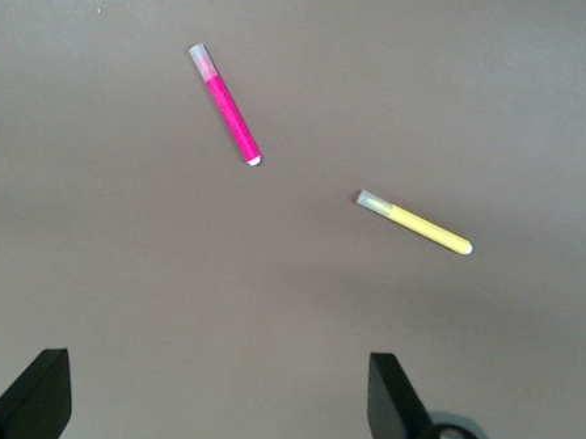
If the yellow pen at pixel column 370, row 201 and the magenta-pink pen at pixel column 219, row 92 were both pushed rightward across the camera's view, which of the yellow pen at pixel column 370, row 201 or the magenta-pink pen at pixel column 219, row 92 would be in the lead? -> the yellow pen
If one person said the yellow pen at pixel column 370, row 201 is left of the magenta-pink pen at pixel column 219, row 92 and another said the magenta-pink pen at pixel column 219, row 92 is left of the yellow pen at pixel column 370, row 201, which claim would be right, the second claim or the first claim? -> the second claim
